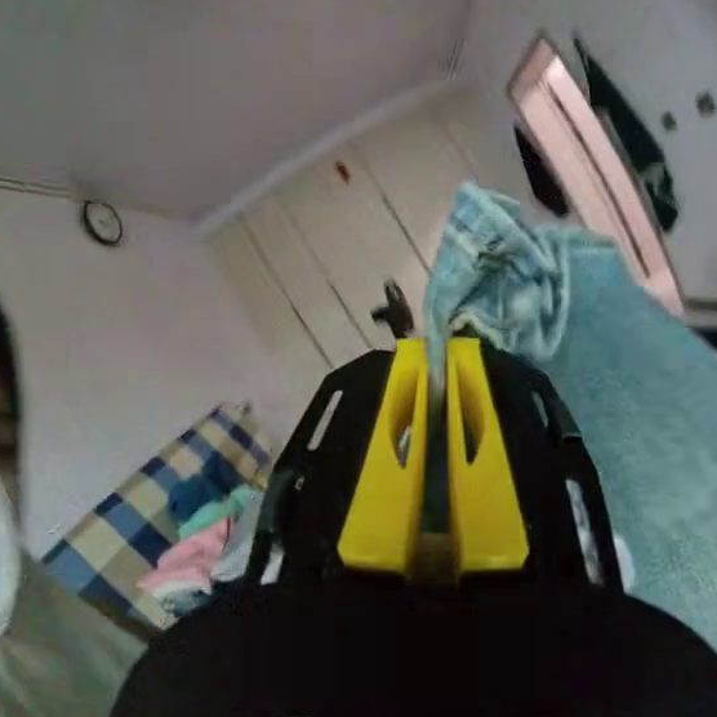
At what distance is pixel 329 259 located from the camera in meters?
3.510

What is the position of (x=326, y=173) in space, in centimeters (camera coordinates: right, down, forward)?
(-37.3, -180.5, 336.0)

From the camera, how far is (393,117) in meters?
3.156

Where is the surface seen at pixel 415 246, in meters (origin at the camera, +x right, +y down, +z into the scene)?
(0.530, -1.070, 3.370)

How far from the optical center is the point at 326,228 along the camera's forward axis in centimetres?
345.9

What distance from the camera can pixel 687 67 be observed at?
2.940 feet

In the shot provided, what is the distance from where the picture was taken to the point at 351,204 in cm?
338.4

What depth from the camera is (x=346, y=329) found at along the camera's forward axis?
142.09 inches

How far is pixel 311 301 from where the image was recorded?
360.2 centimetres

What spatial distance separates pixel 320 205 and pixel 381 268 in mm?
877

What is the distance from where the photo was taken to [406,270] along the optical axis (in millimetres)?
3435

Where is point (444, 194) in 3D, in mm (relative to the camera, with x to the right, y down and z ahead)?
(784, -1594, 3237)

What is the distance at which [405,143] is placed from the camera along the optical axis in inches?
125.64
